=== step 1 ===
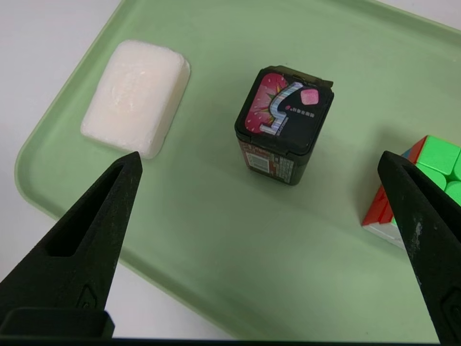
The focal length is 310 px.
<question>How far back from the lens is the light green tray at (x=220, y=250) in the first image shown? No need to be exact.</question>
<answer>~23 cm</answer>
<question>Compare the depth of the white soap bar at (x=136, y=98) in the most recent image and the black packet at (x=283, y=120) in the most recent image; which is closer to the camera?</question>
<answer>the black packet</answer>
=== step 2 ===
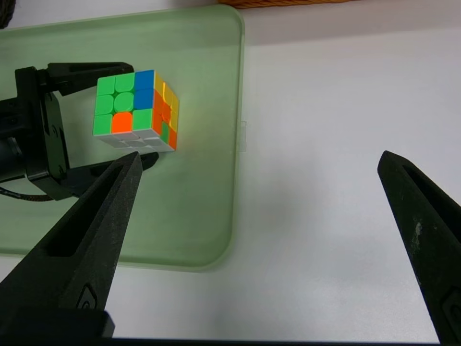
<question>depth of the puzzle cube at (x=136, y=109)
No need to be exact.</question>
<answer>~26 cm</answer>
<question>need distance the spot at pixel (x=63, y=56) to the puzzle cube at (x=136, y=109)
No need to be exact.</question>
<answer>~18 cm</answer>
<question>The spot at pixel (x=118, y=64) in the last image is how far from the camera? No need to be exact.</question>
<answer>~30 cm</answer>
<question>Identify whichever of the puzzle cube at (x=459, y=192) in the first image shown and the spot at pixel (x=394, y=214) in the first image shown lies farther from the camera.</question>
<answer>the puzzle cube at (x=459, y=192) in the first image shown</answer>
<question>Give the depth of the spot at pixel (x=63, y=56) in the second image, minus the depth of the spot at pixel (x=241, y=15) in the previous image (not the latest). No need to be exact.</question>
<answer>10 cm</answer>
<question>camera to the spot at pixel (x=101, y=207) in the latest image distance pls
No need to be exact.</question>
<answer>~9 cm</answer>
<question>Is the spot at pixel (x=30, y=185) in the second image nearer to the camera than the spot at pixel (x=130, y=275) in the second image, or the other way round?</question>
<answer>the spot at pixel (x=130, y=275) in the second image</answer>
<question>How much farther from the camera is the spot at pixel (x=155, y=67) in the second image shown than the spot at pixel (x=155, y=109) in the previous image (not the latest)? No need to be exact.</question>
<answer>11 cm</answer>
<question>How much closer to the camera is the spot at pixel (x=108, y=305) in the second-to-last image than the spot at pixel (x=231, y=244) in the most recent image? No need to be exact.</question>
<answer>5 cm</answer>
